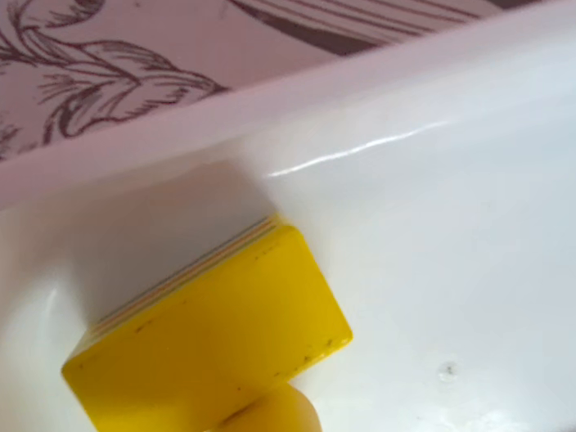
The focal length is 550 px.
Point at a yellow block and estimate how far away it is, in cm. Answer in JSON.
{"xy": [244, 317], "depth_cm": 11.8}
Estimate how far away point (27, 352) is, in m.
0.139
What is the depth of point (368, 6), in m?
0.139
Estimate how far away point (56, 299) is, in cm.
13.9
